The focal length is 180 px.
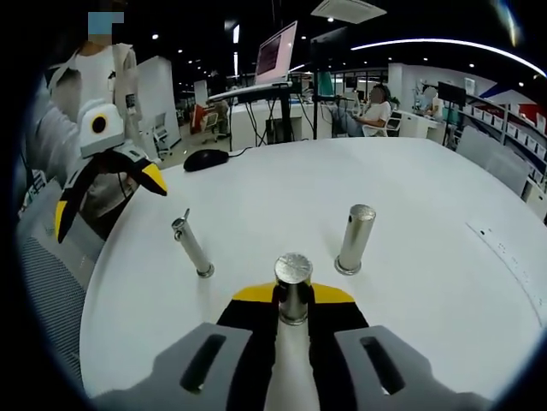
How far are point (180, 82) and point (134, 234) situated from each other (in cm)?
594.8

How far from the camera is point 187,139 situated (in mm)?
4056

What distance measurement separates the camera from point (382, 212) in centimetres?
21.9

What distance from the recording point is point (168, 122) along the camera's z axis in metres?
3.218

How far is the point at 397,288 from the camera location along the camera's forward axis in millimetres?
129

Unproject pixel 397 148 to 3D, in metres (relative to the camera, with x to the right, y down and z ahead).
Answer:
(0.356, -0.182, 0.473)

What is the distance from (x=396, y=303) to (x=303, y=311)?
8.3 cm

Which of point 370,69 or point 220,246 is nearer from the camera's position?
point 220,246

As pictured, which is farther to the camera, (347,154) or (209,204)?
(347,154)

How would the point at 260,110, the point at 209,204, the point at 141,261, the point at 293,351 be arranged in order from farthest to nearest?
the point at 260,110
the point at 209,204
the point at 141,261
the point at 293,351

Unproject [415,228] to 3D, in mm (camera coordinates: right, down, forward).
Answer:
(168, 29, 189)

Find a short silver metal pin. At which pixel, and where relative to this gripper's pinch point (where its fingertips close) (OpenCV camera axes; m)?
(292,287), offset (0.000, -0.017, -0.034)

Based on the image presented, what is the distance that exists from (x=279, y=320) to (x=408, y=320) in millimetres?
108

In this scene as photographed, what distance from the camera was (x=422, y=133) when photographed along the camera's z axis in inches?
94.29

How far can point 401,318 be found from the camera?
0.104 metres

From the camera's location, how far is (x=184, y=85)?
3.912 metres

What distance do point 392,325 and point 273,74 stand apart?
0.721 meters

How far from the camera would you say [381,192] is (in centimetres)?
26.2
